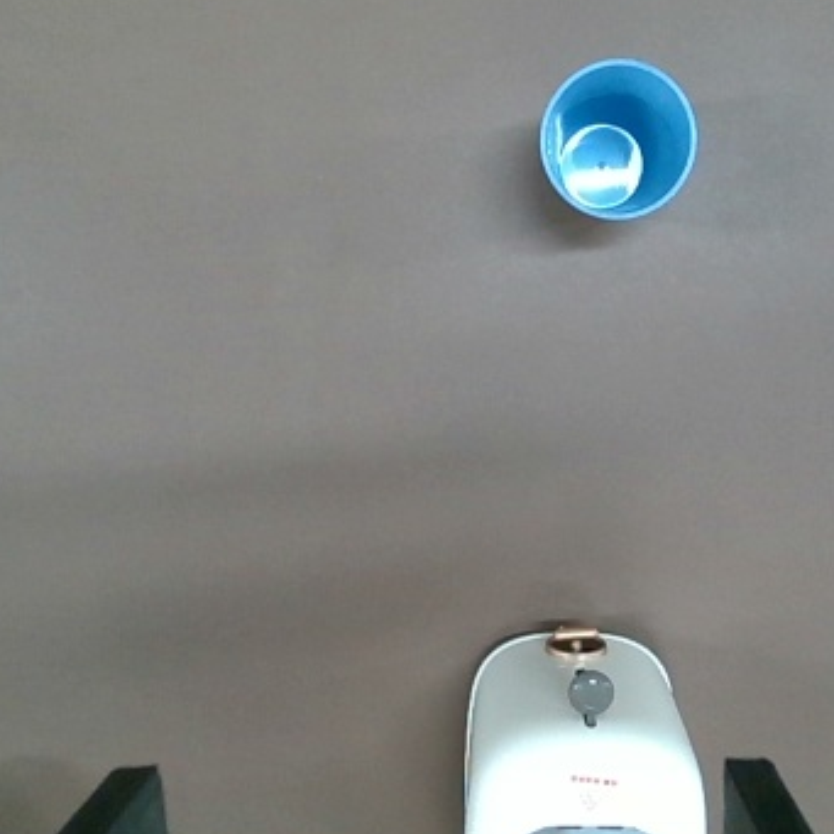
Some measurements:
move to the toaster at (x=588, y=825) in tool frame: Right: 6 cm; down: 19 cm; forward: 32 cm.
